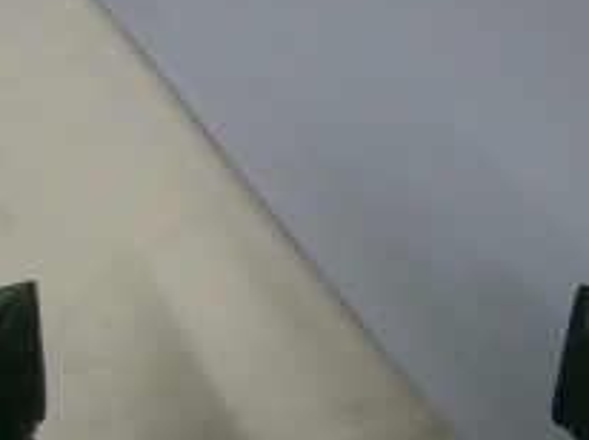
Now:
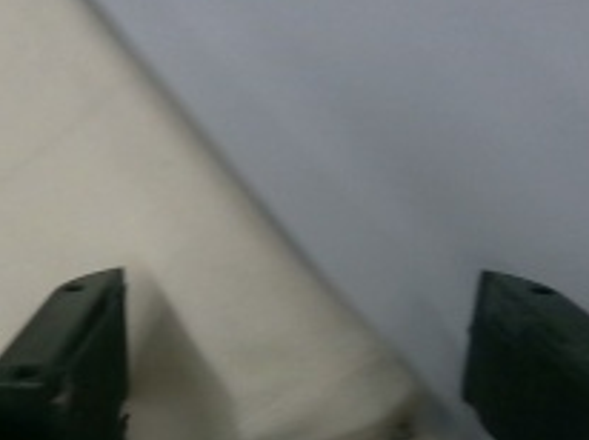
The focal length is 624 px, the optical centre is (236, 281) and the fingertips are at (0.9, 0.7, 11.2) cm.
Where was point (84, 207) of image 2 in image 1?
[196, 290]
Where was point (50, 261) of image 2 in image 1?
[167, 333]
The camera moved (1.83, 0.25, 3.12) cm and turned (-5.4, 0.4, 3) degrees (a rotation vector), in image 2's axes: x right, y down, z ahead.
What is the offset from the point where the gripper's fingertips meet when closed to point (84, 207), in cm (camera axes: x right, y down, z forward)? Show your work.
Match in image 1: (196, 290)
Lens distortion: small
With the camera's turn undone = (196, 290) rotated by (5.4, -0.4, -3) degrees = (190, 233)
Disparity in x = 190 - 84 = 106 px
Pixels from centre = 190 - 236 = -46 px
Depth = (focal length × move right - pixels from centre × move ahead) / disparity = (624 × 1.83 - (-46) × 3.12) / 106 = (1141.92 - (-143.52)) / 106 = 1285.44 / 106 = 12.1 cm
Right of the camera = (x - centre x) × depth / focal length = (84 - 236) × 12.1 / 624 = -2.9 cm
Down from the camera = (y - centre y) × depth / focal length = (207 - 281) × 12.1 / 624 = -1.4 cm
Offset = (right, down, depth) - fingertips = (-2.9, -1.4, 12.1) - (0.9, 0.7, 11.2) = (-3.8, -2.1, 0.9) cm
Would closing now pinch that exact spot? maybe
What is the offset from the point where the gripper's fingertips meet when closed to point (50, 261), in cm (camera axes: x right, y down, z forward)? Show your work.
Match in image 1: (167, 333)
Lens distortion: small
With the camera's turn undone = (167, 333) rotated by (5.4, -0.4, -3) degrees = (164, 278)
Disparity in x = 164 - 50 = 114 px
Pixels from centre = 164 - 236 = -72 px
Depth = (focal length × move right - pixels from centre × move ahead) / disparity = (624 × 1.83 - (-72) × 3.12) / 114 = (1141.92 - (-224.64)) / 114 = 1366.56 / 114 = 12.0 cm
Right of the camera = (x - centre x) × depth / focal length = (50 - 236) × 12.0 / 624 = -3.6 cm
Down from the camera = (y - centre y) × depth / focal length = (261 - 281) × 12.0 / 624 = -0.4 cm
Offset = (right, down, depth) - fingertips = (-3.6, -0.4, 12.0) - (0.9, 0.7, 11.2) = (-4.5, -1.1, 0.8) cm
Would closing now pinch that exact spot? maybe
